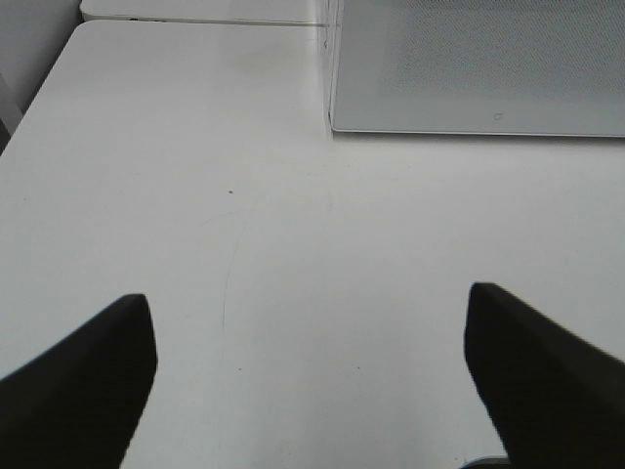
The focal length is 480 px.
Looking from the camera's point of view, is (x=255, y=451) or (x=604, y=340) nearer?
(x=255, y=451)

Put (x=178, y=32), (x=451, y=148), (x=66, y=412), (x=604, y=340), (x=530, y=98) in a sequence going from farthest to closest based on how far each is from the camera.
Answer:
(x=178, y=32), (x=451, y=148), (x=530, y=98), (x=604, y=340), (x=66, y=412)

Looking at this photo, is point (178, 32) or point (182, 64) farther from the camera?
point (178, 32)

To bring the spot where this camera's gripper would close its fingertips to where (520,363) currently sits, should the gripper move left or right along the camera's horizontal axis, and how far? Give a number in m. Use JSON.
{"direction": "right", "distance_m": 0.041}

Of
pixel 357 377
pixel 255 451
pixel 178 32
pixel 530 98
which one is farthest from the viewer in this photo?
pixel 178 32

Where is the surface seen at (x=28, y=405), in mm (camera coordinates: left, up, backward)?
(42, -29, -73)

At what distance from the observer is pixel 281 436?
33.8 cm

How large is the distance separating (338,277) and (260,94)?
0.283 metres

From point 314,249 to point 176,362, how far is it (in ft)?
0.501

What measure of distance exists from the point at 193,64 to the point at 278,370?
434mm

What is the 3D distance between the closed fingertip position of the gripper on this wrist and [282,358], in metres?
0.268

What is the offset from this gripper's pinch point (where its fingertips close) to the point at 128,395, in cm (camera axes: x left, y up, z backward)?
(3.9, -0.8, 1.5)

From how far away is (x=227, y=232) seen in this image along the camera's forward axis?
0.455m

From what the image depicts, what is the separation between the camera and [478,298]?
0.374 feet

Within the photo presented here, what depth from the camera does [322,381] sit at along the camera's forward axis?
1.195ft

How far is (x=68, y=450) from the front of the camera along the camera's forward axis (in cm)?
8.1

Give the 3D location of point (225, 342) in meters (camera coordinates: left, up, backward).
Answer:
(0.068, -0.102, -0.382)

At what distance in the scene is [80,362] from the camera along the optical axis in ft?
0.286

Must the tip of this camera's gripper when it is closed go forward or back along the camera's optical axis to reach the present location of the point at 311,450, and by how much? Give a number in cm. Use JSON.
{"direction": "forward", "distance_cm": 21.2}

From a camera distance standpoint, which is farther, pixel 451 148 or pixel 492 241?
pixel 451 148

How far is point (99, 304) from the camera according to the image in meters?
0.402

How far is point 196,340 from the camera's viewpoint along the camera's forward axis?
38.3 cm

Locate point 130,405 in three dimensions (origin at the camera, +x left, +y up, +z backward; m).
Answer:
(0.039, -0.042, -0.106)

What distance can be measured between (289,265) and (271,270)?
16 millimetres

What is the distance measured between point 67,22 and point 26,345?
50.8 centimetres

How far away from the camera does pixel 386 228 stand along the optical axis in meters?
0.465

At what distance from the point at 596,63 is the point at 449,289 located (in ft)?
0.872
